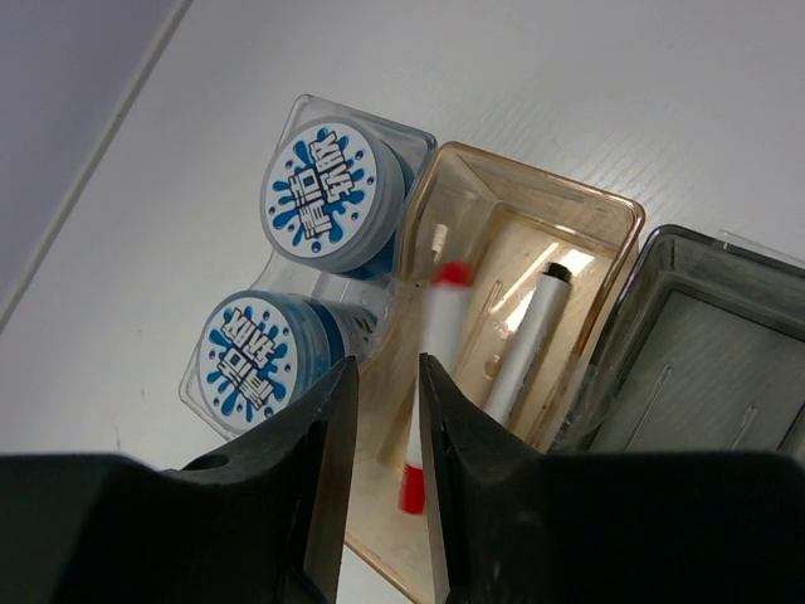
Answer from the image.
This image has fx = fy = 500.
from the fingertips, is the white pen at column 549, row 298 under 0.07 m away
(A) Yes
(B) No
(B)

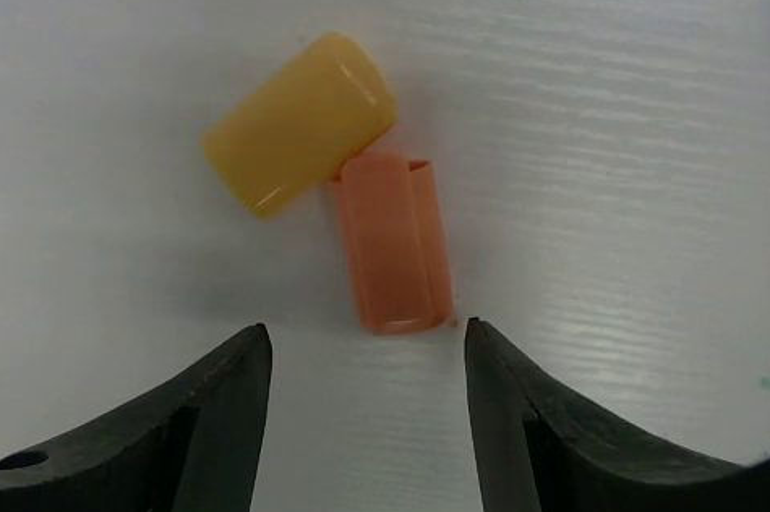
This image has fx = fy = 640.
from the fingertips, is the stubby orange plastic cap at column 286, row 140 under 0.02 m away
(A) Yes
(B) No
(B)

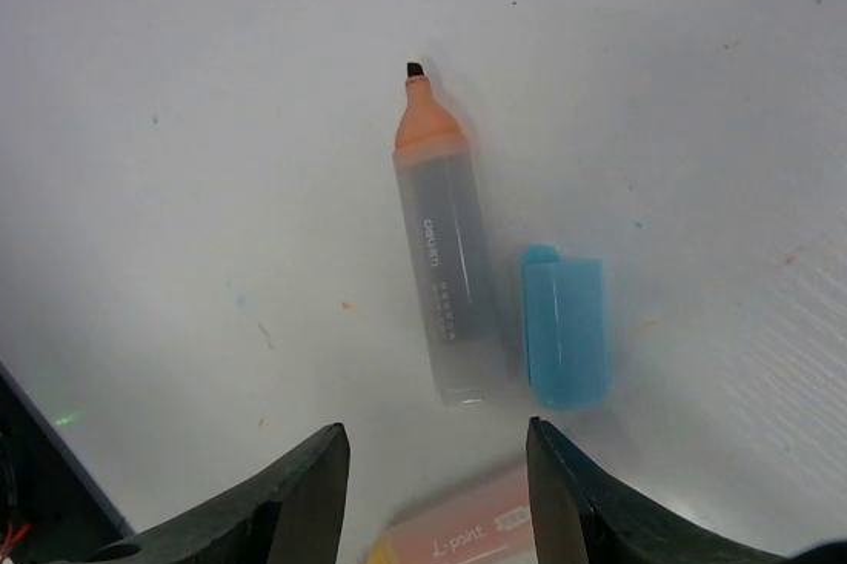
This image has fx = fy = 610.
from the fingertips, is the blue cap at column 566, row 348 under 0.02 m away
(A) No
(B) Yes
(A)

